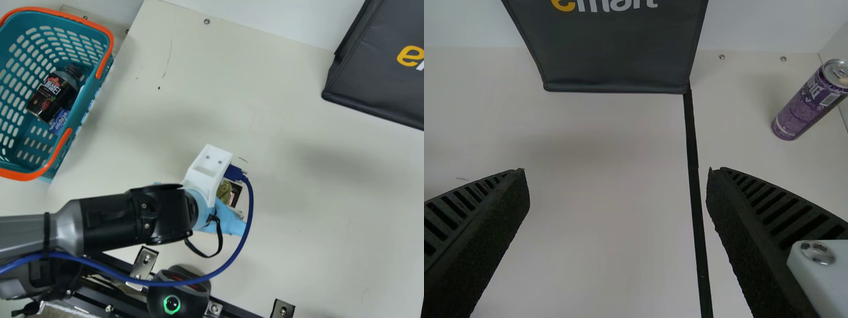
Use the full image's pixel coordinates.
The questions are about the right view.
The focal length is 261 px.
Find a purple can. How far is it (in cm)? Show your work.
Pixel: (807, 102)
Edges: (801, 87), (826, 113)
Span in the image = sqrt((826 - 801)^2 + (113 - 87)^2) = 36 px
Real span: about 5.7 cm
Depth = focal length * real span / span in the image = 261 * 5.7 / 36 = 41.3 cm
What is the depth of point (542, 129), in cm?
50.3
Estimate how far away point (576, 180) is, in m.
0.460
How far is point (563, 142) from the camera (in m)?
0.491
